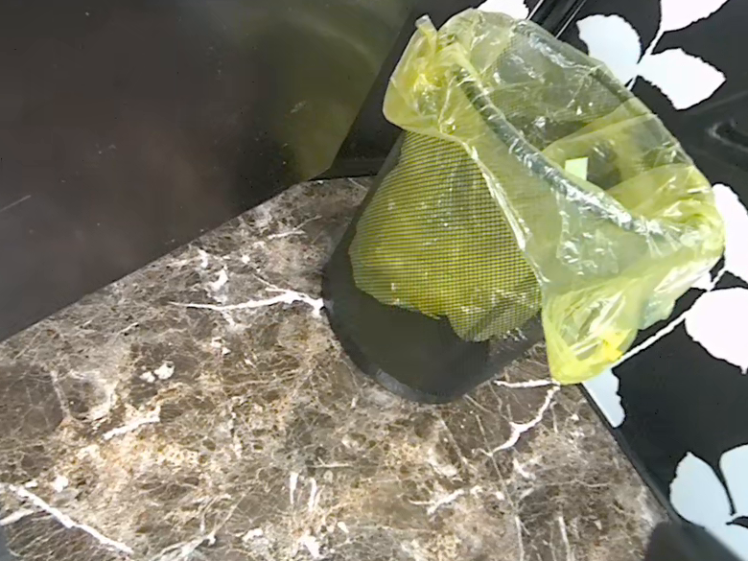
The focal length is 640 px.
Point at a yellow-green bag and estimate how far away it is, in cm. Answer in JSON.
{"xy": [543, 203], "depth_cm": 42.5}
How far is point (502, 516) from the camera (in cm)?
56.2
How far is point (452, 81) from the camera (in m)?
0.456
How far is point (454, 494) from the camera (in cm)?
55.5
